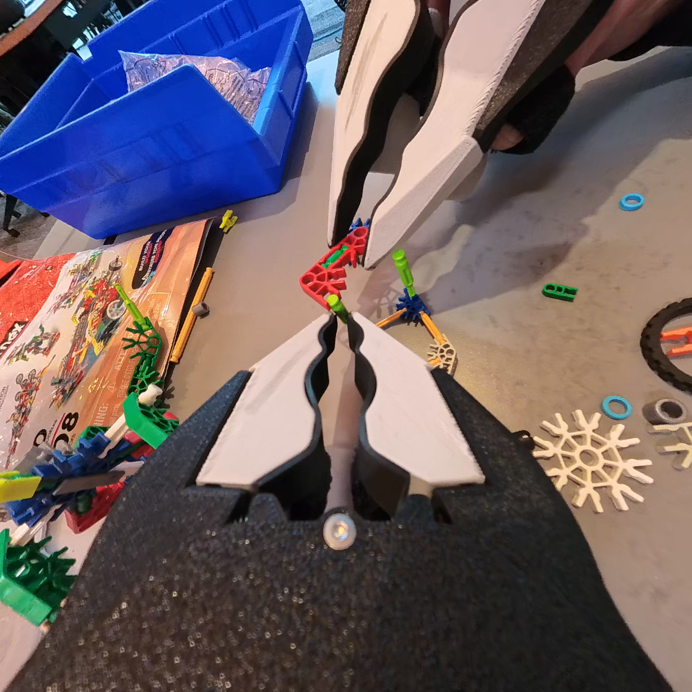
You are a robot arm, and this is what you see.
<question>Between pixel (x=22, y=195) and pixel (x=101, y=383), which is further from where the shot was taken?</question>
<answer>pixel (x=22, y=195)</answer>
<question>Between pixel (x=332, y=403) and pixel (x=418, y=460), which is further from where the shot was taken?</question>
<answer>pixel (x=332, y=403)</answer>
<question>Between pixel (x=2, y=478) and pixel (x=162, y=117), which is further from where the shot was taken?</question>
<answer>pixel (x=162, y=117)</answer>
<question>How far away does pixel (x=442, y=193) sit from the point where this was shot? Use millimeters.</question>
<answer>117</answer>
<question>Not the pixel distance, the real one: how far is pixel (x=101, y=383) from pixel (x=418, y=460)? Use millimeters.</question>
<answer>254</answer>
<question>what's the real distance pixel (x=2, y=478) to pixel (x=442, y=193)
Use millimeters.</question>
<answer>183</answer>
